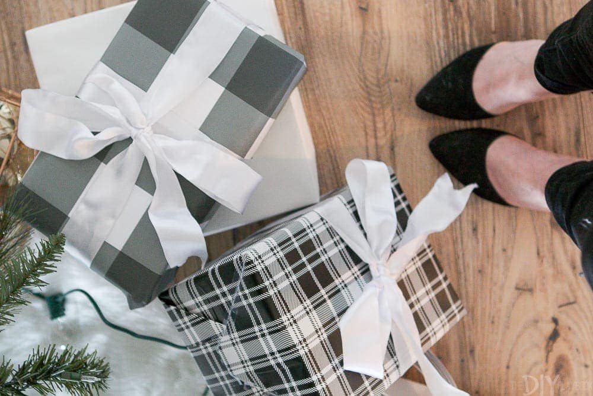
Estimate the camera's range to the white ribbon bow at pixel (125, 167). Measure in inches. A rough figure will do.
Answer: 32 inches.
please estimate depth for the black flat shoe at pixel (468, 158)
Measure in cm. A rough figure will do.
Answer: 103 centimeters.
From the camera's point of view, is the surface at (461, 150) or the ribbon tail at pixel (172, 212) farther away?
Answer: The surface at (461, 150).
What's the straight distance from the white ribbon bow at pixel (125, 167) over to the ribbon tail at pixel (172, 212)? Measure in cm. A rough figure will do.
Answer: 8 centimeters.
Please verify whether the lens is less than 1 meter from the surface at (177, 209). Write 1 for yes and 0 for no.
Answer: 1
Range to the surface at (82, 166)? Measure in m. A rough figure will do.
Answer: 0.83 meters.
